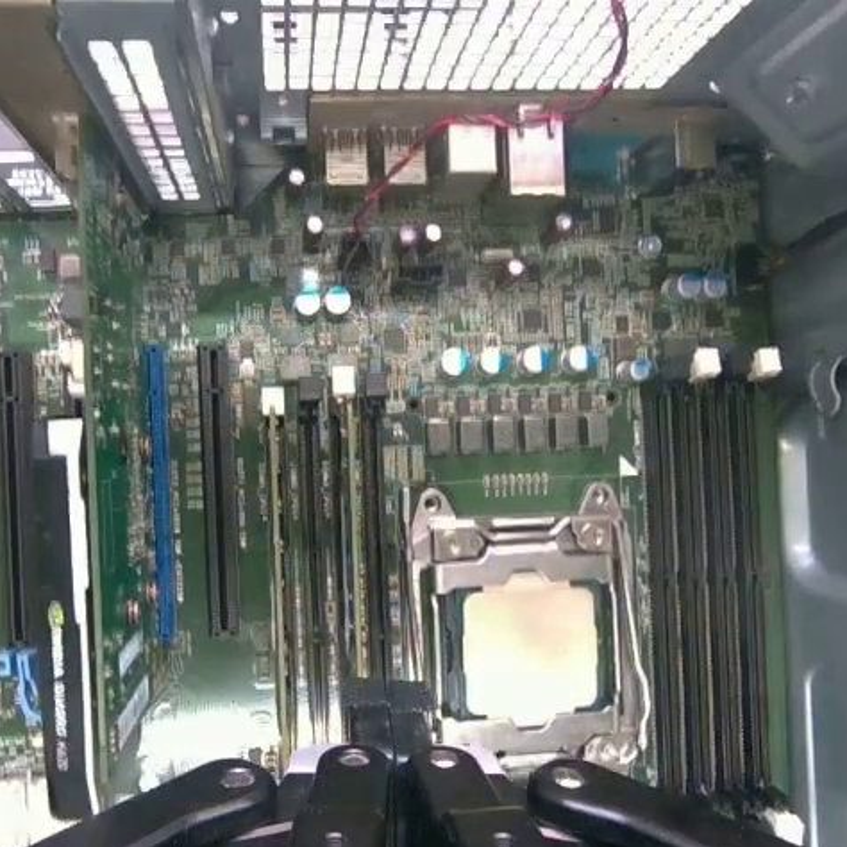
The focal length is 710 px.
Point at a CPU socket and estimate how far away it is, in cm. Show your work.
Position in the image: (529, 617)
Edges: (413, 631), (636, 624)
Span in the image = √((636 - 413)² + (631 - 624)²) = 223 px
Physical span ≈ 7.3 cm
Depth = focal length × physical span / span in the image = 710 × 7.3 / 223 = 23.2 cm
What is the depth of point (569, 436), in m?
0.227
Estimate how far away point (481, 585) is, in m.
0.224
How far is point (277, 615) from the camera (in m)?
0.218
